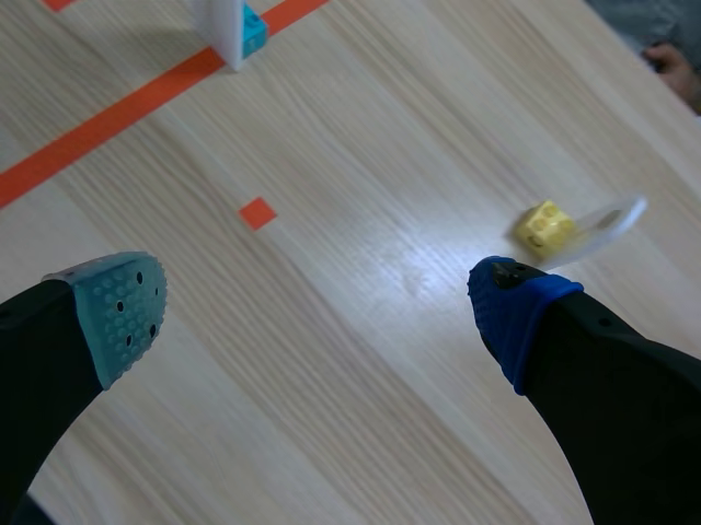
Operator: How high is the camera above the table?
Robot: The camera is at 30.0 centimeters.
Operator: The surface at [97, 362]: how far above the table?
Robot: It's 19.2 centimeters up.
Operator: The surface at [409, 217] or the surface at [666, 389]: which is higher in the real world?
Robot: The surface at [666, 389] is higher.
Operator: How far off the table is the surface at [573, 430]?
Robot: Its height is 22.2 centimeters.
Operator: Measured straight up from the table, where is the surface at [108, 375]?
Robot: Its height is 18.7 centimeters.
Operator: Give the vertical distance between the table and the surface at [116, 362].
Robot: It's 18.6 centimeters up.
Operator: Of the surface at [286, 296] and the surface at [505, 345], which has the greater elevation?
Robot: The surface at [505, 345] is higher.
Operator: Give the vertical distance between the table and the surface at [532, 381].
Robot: Its height is 21.0 centimeters.
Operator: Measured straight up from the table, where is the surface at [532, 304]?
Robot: Its height is 21.8 centimeters.
